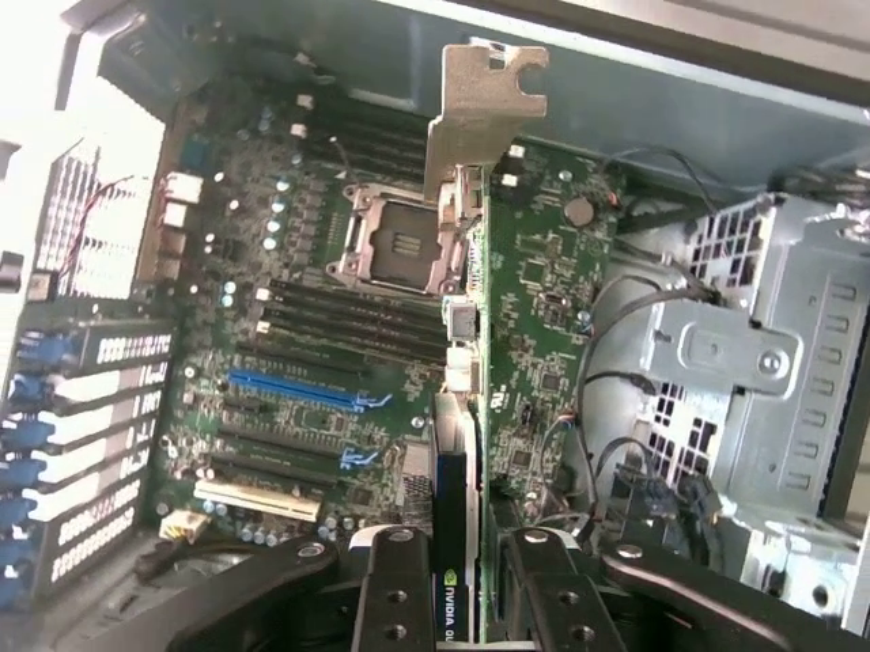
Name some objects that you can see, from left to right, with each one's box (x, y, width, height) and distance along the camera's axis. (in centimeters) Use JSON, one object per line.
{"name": "black cable", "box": [133, 538, 128, 46], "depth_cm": 31.7}
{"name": "green computer motherboard", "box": [151, 79, 469, 466], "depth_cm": 37.7}
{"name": "black cable", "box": [574, 413, 25, 133], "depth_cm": 35.2}
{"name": "black cable", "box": [575, 288, 135, 133], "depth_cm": 32.3}
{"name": "black cable", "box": [585, 371, 73, 24], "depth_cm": 39.7}
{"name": "black cable", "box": [595, 436, 60, 42], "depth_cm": 37.6}
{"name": "black cable", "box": [599, 145, 121, 70], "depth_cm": 36.4}
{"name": "black cable", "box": [613, 240, 94, 49], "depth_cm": 38.2}
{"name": "black cable", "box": [699, 520, 26, 55], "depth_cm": 30.4}

